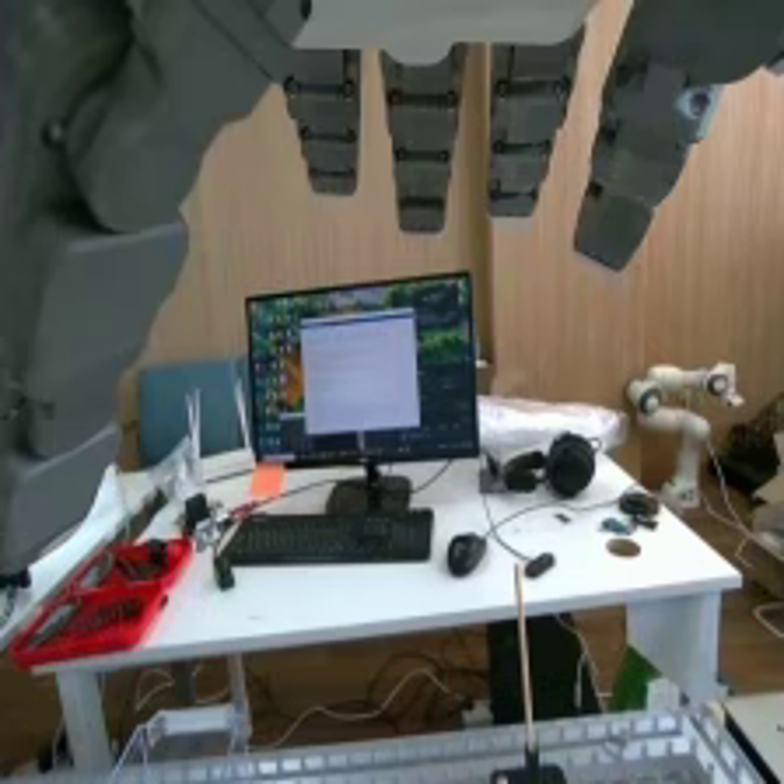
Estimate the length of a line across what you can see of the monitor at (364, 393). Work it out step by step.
True size ≈ 53.1 cm
Opposite edges: (255, 399), (475, 387)
Size in pixels = √((475 - 255)² + (399 - 387)²) = 220 px
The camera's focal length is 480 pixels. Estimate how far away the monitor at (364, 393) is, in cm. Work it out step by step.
Distance from the camera = focal length · true size / size in pixels = 480 · 53.1 / 220 = 115.9 cm
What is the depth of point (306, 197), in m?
2.632
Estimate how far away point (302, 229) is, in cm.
265.1
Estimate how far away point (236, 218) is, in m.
2.632
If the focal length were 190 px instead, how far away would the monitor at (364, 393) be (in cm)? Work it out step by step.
Distance from the camera = focal length · true size / size in pixels = 190 · 53.1 / 220 = 45.9 cm
